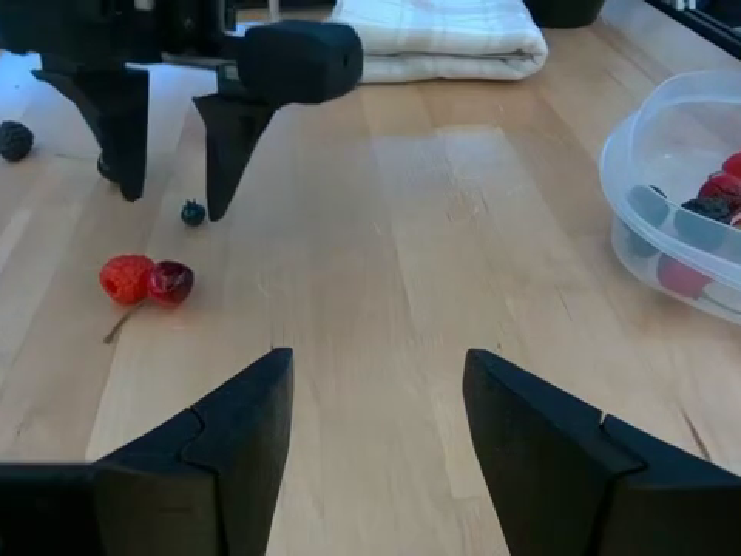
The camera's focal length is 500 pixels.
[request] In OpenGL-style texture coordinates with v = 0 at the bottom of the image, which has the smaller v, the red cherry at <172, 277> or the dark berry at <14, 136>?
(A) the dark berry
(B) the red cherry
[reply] B
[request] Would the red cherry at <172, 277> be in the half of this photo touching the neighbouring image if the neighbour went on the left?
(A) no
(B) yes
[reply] B
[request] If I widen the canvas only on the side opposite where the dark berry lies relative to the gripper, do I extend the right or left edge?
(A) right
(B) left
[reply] A
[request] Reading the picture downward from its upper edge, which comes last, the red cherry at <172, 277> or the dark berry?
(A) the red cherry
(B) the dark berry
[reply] A
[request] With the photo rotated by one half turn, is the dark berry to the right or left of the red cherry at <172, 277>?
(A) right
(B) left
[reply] A
